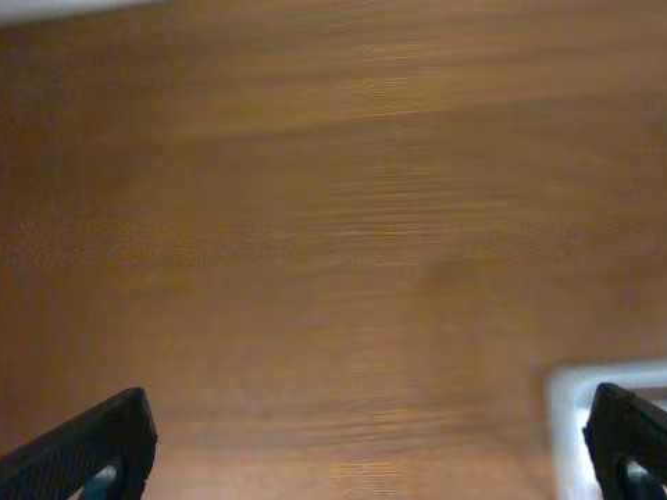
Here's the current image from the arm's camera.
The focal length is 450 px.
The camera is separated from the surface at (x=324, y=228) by fifteen inches.
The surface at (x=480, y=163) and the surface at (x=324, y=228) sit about five inches from each other.
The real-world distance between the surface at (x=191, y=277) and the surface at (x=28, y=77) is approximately ten inches.
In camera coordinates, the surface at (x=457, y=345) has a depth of fourteen inches.
